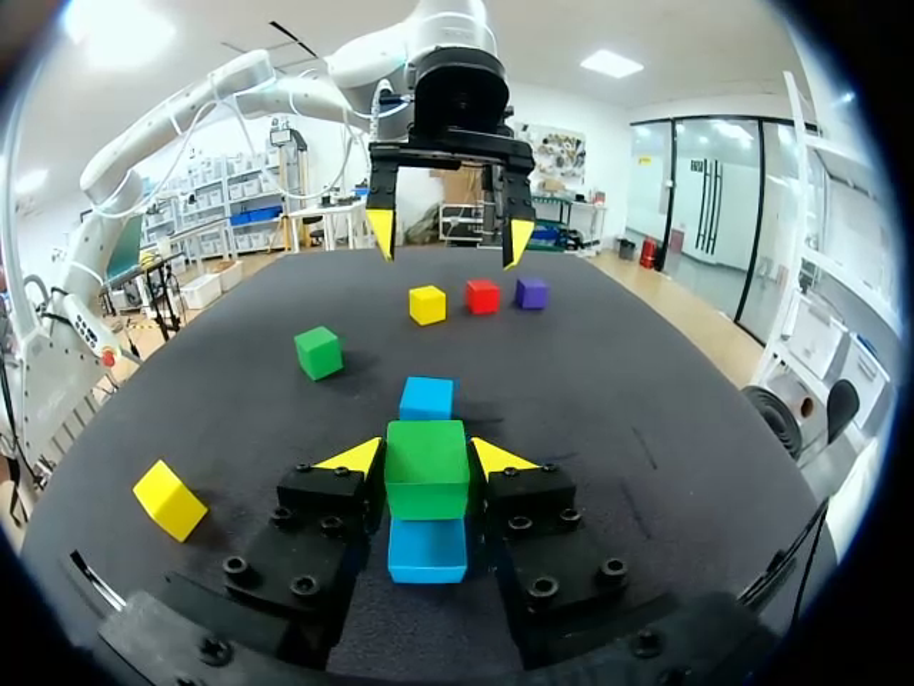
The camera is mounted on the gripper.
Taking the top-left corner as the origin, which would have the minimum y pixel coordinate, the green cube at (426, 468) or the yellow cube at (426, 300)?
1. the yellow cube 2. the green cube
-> 1
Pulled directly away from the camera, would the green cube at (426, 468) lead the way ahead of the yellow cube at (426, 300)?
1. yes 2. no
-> 2
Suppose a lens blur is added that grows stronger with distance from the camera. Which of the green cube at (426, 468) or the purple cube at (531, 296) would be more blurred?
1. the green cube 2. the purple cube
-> 2
